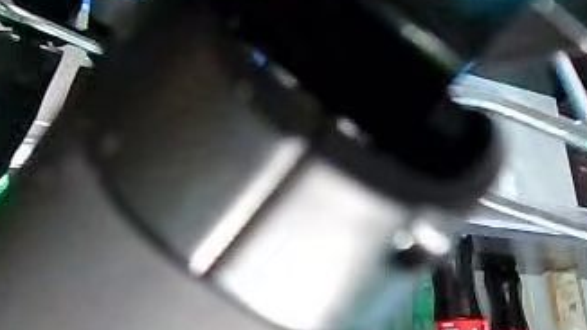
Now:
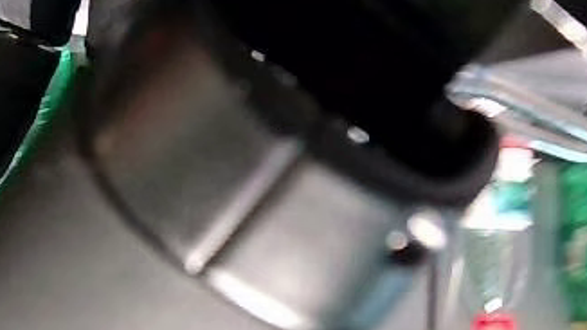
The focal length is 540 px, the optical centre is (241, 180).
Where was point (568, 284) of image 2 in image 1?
out of view
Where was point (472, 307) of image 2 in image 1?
out of view
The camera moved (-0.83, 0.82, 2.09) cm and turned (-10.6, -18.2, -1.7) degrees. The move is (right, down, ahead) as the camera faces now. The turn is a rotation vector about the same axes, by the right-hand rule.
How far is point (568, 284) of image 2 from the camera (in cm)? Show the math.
In image 1: out of view, so can't triangulate
Depth ≈ 71.8 cm
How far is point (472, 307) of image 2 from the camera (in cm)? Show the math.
In image 1: out of view, so can't triangulate
Depth ≈ 72.7 cm
